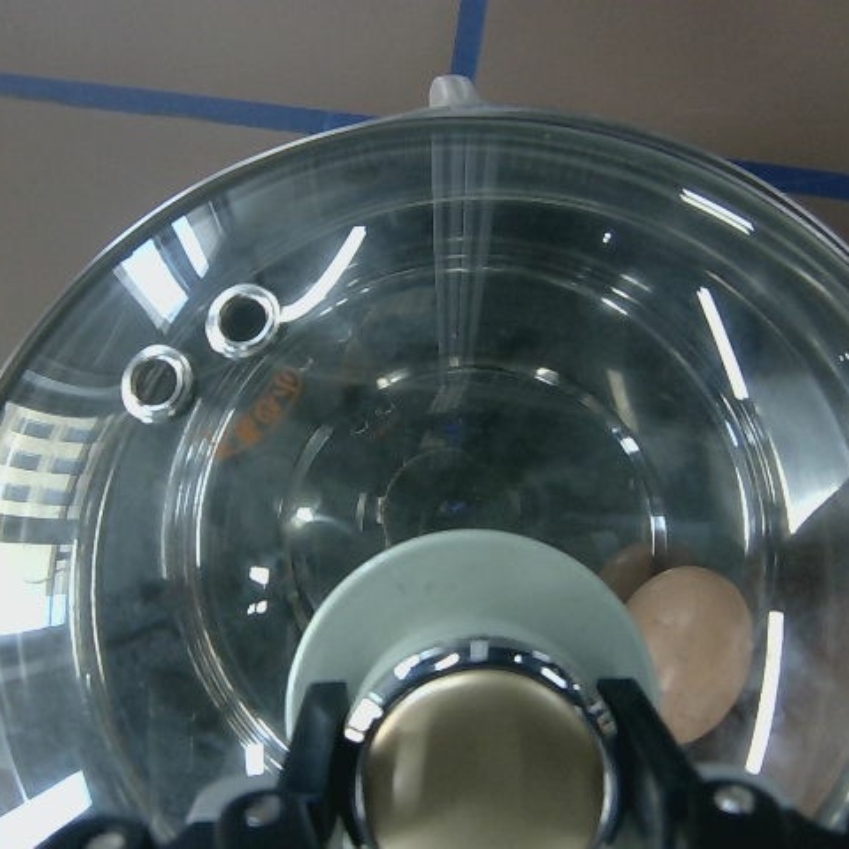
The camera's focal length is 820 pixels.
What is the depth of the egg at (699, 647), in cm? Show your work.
Real size ≈ 4.7 cm
Edge pixels: (675, 567), (722, 719)
Apparent size = sqrt((722 - 675)^2 + (719 - 567)^2) = 159 px
Distance = focal length * real size / apparent size = 820 * 4.7 / 159 = 24.2 cm
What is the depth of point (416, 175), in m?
0.202
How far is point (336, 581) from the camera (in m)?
0.262
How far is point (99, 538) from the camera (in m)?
0.217
